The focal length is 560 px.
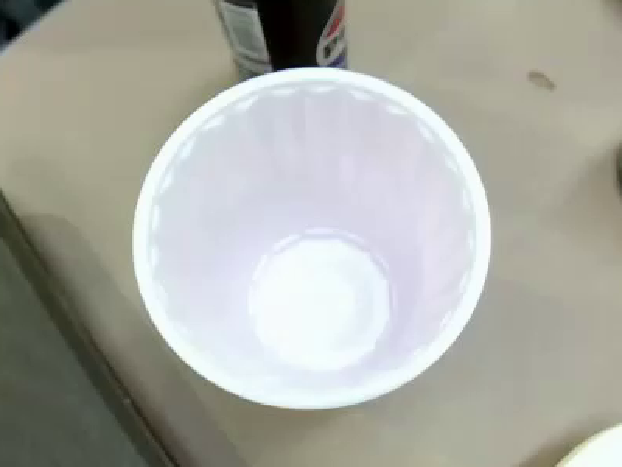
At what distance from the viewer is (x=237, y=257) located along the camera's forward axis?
0.722 ft

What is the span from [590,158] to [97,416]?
0.887 ft

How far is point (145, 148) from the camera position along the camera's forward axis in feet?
0.85

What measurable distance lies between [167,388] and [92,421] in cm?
3.5

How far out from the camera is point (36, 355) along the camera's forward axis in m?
0.21

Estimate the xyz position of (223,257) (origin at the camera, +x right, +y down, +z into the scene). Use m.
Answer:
(-0.033, 0.009, 0.213)

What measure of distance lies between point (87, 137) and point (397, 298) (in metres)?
0.17

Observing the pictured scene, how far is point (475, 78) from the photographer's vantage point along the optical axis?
288mm

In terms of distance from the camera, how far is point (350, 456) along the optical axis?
0.718ft

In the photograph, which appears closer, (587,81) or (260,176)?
(260,176)

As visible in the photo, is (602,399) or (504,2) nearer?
(602,399)

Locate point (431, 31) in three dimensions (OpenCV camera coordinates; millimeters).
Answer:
(69, -111, 296)

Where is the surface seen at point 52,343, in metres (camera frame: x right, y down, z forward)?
(-0.106, 0.044, 0.212)

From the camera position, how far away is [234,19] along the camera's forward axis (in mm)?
211

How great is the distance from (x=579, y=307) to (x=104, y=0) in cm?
29.8

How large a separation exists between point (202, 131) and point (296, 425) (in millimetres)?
124

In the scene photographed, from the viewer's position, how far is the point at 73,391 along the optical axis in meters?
0.21

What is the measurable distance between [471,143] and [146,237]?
0.17 metres

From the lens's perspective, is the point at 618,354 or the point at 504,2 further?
the point at 504,2

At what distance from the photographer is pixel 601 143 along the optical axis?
0.28 metres

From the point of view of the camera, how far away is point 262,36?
21.7cm
